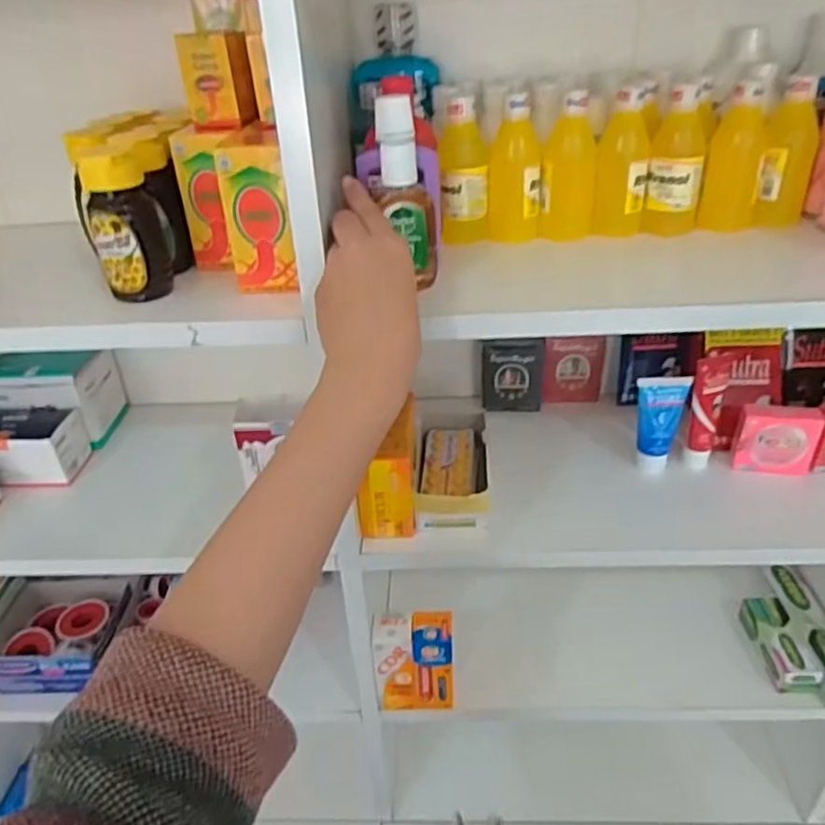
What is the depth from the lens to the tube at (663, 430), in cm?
61.8
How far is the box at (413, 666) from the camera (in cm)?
65.2
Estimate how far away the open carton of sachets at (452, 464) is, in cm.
62.2
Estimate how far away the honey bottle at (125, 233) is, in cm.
46.9
